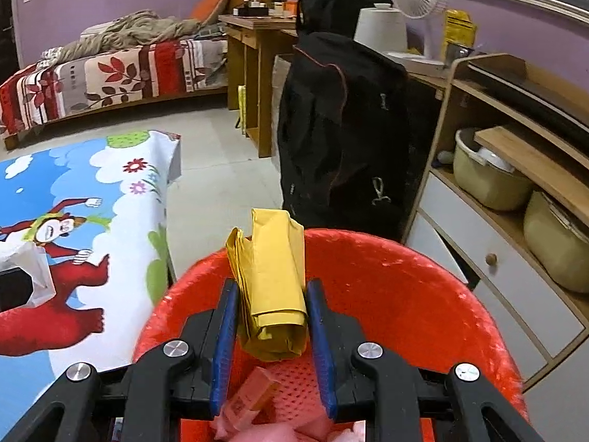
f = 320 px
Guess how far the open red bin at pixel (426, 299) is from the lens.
24.8 centimetres
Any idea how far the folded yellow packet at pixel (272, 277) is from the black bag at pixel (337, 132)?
64.0 centimetres
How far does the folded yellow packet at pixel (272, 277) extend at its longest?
6.1 centimetres
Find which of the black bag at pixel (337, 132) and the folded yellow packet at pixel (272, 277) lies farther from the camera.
The black bag
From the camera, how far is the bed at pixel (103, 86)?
190.0 centimetres
